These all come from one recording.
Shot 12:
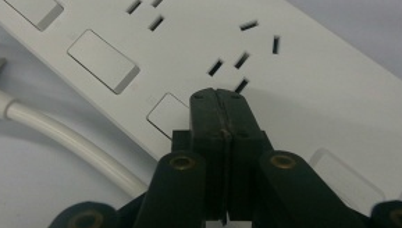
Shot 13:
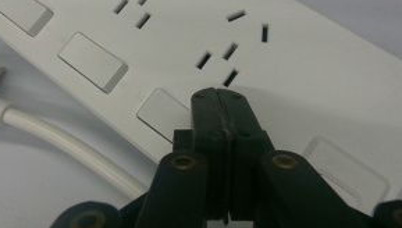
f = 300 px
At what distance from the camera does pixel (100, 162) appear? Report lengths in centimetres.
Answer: About 11.7 centimeters.
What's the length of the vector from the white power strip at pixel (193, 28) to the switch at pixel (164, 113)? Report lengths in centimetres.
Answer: About 3.7 centimeters.
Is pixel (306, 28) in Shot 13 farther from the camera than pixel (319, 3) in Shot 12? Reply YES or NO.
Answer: NO.
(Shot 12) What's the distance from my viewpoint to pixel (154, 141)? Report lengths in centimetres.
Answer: About 11.5 centimeters.
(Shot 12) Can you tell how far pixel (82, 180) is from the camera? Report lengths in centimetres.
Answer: About 13.5 centimeters.
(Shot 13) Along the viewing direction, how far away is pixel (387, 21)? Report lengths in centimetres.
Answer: About 14.2 centimeters.
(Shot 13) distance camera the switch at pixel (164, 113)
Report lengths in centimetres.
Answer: About 11.4 centimeters.
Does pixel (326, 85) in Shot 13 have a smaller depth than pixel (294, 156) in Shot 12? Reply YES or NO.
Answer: NO.
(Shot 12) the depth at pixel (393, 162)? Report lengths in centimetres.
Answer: About 11.4 centimeters.
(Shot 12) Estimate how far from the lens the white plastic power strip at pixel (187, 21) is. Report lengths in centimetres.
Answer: About 12.4 centimeters.
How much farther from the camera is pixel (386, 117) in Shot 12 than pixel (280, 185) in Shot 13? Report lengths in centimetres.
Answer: 5.3 centimeters.
